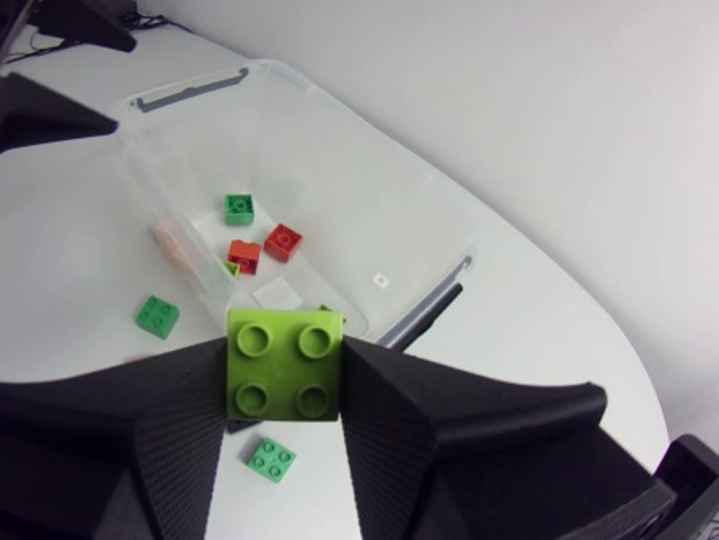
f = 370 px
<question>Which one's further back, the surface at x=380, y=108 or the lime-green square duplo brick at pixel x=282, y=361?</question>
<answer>the surface at x=380, y=108</answer>
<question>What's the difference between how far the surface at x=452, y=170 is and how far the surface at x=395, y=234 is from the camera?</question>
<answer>28 centimetres</answer>
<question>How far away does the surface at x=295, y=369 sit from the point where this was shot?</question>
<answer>9 centimetres</answer>
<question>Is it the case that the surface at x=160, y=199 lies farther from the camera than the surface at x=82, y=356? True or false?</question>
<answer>false</answer>
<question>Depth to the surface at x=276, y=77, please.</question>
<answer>33 centimetres</answer>
